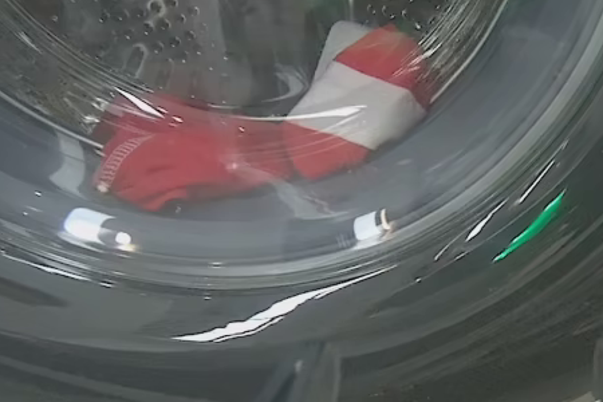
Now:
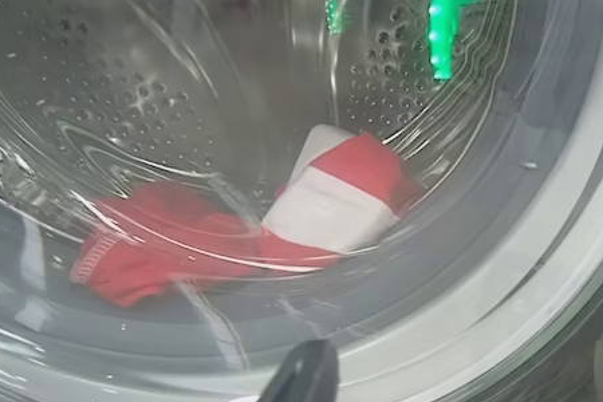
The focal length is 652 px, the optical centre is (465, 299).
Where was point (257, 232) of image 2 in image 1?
[283, 133]
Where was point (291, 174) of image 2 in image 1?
[314, 73]
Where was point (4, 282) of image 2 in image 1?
[25, 182]
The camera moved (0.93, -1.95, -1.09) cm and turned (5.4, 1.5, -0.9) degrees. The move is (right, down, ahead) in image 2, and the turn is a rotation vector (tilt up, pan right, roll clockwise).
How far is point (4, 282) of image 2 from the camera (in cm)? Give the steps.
Same point in image 1: (25, 182)
Lens distortion: too large to triangulate
Estimated depth ≈ 28.1 cm
